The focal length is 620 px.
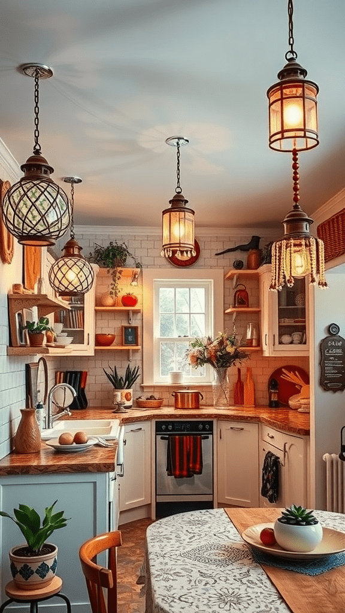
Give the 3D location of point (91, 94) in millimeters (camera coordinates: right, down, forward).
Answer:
(-411, -1080, 3174)

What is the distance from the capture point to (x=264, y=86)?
10.2ft

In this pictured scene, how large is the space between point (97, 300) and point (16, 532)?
3.20 metres

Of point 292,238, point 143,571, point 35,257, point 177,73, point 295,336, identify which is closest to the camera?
point 292,238

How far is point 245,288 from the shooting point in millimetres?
6438

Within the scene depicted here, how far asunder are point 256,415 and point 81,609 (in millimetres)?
2587

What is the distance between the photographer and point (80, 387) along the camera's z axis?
6.08 m

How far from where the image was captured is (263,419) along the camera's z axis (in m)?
5.41

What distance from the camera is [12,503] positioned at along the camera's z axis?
3.43 metres

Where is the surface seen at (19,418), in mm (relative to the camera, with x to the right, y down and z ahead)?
(-1009, 736, 4102)

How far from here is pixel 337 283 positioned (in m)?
4.55

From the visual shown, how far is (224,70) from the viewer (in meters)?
2.91

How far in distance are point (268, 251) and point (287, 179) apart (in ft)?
5.20

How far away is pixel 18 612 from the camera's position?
3.37 m

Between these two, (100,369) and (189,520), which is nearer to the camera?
(189,520)

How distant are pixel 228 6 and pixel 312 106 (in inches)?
35.1

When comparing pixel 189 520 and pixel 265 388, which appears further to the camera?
pixel 265 388

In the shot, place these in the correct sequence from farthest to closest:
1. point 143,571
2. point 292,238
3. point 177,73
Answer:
point 177,73 > point 143,571 > point 292,238

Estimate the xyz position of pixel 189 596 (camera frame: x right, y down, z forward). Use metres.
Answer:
(0.05, 0.86, 1.84)

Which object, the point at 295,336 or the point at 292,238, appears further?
the point at 295,336

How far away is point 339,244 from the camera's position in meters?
4.27

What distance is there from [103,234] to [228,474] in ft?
8.80

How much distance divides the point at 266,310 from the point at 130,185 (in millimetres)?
1977
